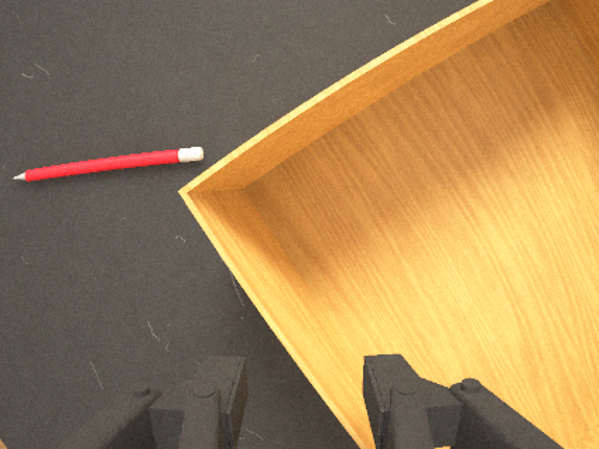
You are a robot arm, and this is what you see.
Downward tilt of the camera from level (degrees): 84
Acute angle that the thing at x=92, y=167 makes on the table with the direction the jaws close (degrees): 2
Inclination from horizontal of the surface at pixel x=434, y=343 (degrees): 0
